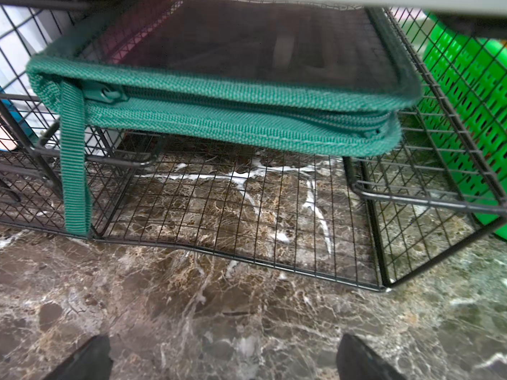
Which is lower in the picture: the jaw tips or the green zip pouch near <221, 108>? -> the jaw tips
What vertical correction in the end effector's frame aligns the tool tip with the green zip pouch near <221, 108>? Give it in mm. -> up 77 millimeters
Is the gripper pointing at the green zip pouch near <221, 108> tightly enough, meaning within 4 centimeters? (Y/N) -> N
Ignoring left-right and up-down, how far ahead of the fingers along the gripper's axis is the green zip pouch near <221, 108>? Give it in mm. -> 62 millimeters
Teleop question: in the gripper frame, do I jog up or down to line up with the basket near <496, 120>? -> up
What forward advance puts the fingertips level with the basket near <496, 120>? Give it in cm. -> 11.2 centimeters
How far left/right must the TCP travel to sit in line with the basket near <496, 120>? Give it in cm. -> right 18.9 centimeters
